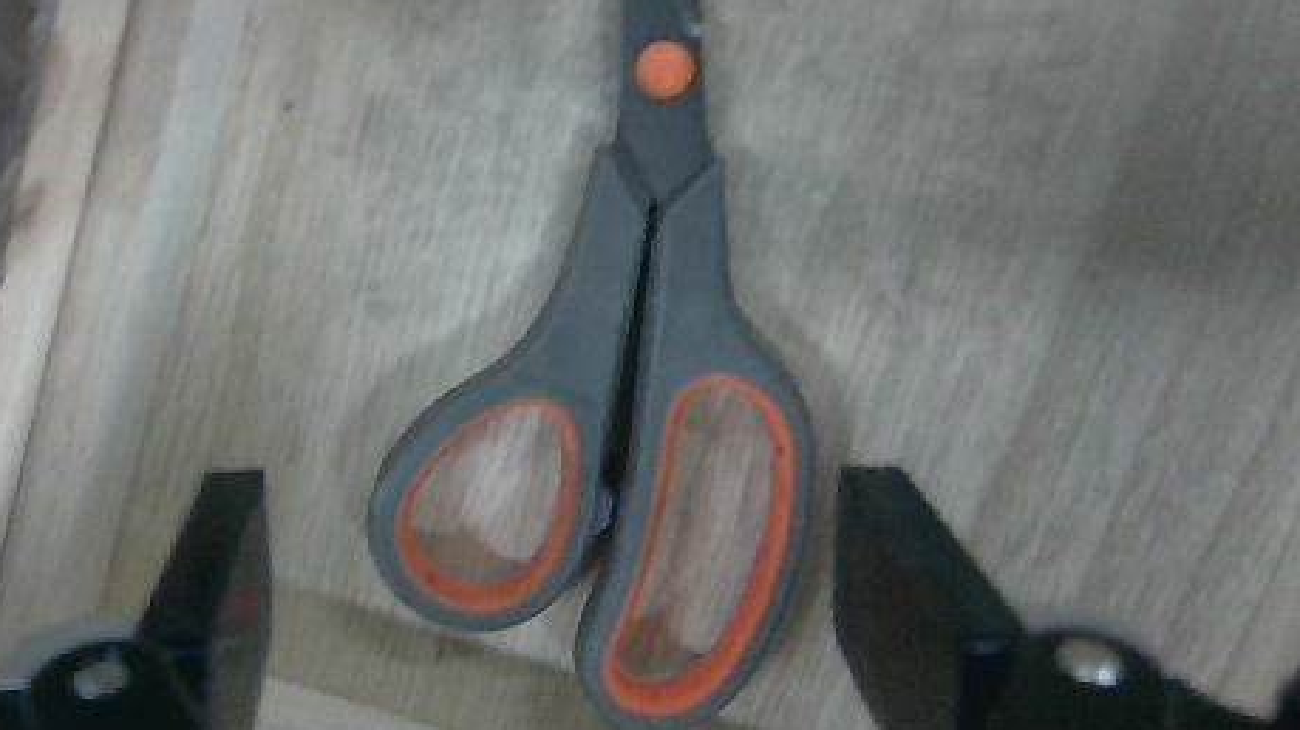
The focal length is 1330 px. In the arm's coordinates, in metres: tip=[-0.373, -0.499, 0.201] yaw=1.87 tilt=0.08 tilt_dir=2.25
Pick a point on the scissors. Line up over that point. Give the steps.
Scissors: pixel (644, 431)
Spot straight below the gripper: (503, 324)
Offset right in the image: about 0.024 m
Offset up in the image: about -0.017 m
Image right, in the arm's axes = (cos(yaw), sin(yaw)) = (cos(1.87), sin(1.87)) = (-0.295, 0.956)
Image up, in the arm's axes = (-sin(yaw), cos(yaw)) = (-0.956, -0.295)
Move = offset right * image right + offset up * image up = 0.024 * (-0.295, 0.956) + (-0.017) * (-0.956, -0.295) = (0.009, 0.028) m
Goal = tip + move = (-0.373, -0.499) + (0.009, 0.028) = (-0.364, -0.471) m
Length of the move = sqrt(0.009^2 + 0.028^2) = 0.029 m
Lined up already (within 0.02 m)? 0.029 >= 0.02, so no
